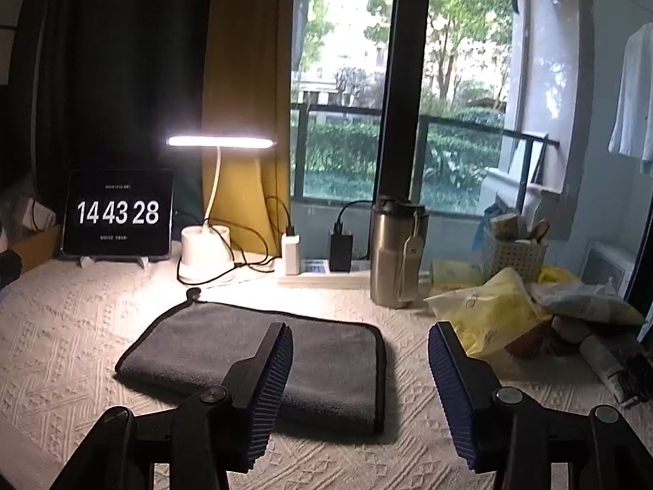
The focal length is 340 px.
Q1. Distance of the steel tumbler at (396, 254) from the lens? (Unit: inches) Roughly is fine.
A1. 20in

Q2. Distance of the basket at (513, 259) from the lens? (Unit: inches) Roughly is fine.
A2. 21in

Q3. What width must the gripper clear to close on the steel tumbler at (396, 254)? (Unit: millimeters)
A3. 79mm

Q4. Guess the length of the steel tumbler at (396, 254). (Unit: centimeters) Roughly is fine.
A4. 17cm

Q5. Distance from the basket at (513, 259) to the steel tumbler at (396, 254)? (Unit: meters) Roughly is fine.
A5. 0.21m

